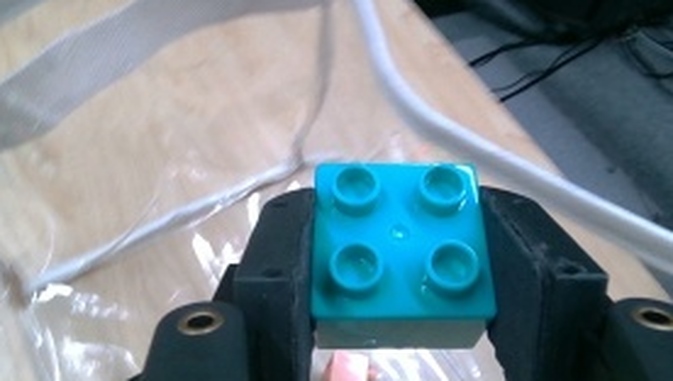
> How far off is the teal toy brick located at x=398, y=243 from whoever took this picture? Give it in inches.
3.8 inches.
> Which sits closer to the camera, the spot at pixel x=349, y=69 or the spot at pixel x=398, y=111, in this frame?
The spot at pixel x=398, y=111.
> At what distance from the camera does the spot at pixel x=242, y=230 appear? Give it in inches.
13.7 inches.
